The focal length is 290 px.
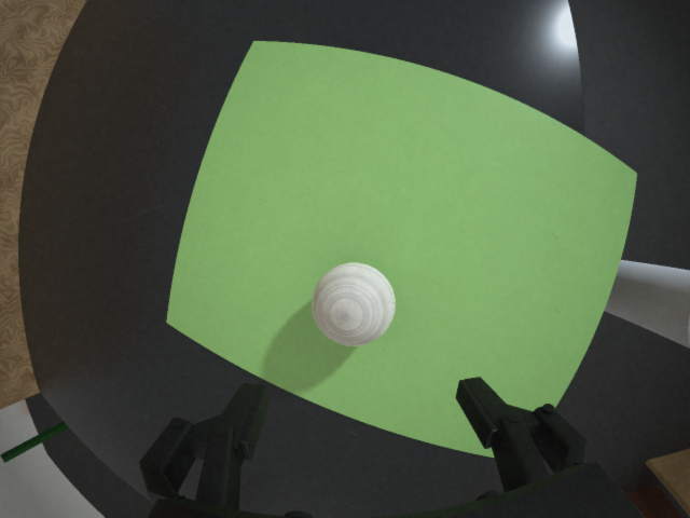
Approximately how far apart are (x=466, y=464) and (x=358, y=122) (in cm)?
33.1

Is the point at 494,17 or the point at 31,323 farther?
the point at 31,323

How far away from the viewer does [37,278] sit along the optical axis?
1.148ft

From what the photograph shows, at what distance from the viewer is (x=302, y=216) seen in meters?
0.225

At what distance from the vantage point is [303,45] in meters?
0.213

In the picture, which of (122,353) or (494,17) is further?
(122,353)

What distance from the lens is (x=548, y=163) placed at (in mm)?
184

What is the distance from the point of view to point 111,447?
341 mm

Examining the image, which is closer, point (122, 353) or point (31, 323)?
point (122, 353)

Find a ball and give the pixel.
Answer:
(353, 304)

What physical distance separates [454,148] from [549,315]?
0.514 ft

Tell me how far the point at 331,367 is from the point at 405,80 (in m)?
0.247

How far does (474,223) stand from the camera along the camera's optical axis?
0.658ft

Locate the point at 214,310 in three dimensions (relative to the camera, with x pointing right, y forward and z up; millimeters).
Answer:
(-124, 249, -48)

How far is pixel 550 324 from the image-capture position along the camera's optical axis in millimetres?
193

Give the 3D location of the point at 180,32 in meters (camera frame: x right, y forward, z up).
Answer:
(-0.207, 0.240, 0.284)

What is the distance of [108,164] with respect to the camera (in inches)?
10.74
